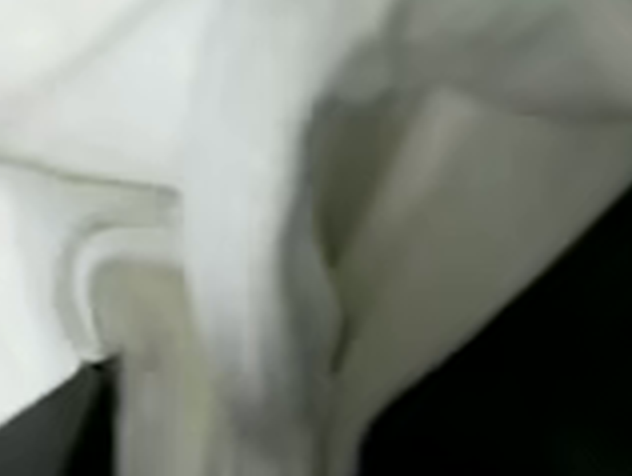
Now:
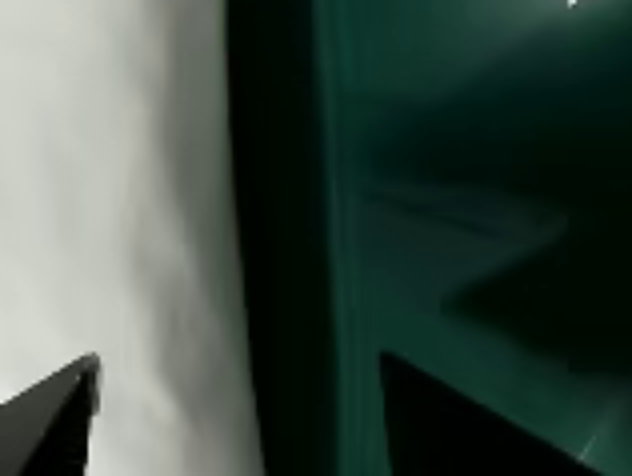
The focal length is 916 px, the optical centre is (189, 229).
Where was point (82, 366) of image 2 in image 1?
on the gripper
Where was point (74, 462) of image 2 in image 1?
on the gripper
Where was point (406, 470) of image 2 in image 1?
on the gripper
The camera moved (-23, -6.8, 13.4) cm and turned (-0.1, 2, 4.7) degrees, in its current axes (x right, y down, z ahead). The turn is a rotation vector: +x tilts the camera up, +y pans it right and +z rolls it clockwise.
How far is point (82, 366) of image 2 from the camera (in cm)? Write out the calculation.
Same point in image 1: it moves with the camera, so can't triangulate
Depth ≈ 18.9 cm
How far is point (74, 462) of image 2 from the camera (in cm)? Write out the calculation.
Same point in image 1: it moves with the camera, so can't triangulate
Depth ≈ 18.0 cm
